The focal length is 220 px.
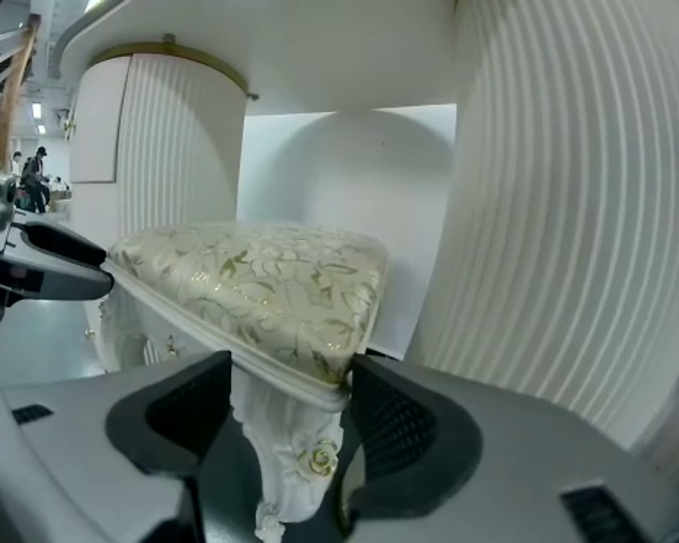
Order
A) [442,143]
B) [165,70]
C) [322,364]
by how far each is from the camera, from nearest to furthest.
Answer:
1. [322,364]
2. [165,70]
3. [442,143]

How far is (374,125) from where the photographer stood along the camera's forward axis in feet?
1.650

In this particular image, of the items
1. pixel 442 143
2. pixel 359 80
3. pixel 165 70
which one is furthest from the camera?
pixel 442 143

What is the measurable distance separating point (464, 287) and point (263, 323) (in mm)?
309

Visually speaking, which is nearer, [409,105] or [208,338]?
[208,338]

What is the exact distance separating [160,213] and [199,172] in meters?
0.100

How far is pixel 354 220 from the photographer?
22.95 inches

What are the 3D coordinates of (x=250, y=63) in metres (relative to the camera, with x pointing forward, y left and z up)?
(0.275, 0.144, 0.378)

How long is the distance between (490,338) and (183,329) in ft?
1.168

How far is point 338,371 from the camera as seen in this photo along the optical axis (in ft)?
0.306

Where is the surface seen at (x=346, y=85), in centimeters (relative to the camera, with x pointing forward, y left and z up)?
(34.9, -3.0, 36.1)

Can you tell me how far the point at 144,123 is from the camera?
208 mm

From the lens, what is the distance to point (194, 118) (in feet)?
0.862

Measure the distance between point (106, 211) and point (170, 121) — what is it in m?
0.185

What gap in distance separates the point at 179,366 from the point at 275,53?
44.3cm

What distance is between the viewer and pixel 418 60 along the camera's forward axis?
254 millimetres

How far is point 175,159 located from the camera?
0.265 m

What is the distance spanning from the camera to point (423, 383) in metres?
0.072

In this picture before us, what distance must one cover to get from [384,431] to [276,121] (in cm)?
76.4

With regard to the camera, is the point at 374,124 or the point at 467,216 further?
the point at 374,124

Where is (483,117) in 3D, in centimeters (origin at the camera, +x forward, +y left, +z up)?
(26.4, -22.6, 21.8)

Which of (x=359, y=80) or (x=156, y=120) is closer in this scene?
(x=156, y=120)

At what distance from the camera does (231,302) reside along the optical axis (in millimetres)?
97
